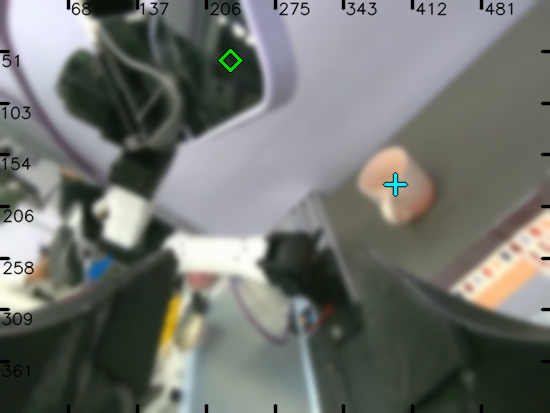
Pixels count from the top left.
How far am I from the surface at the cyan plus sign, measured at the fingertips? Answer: around 392 millimeters
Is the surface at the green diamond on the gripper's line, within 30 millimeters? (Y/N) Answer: N
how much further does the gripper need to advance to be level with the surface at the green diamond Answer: around 38 millimeters
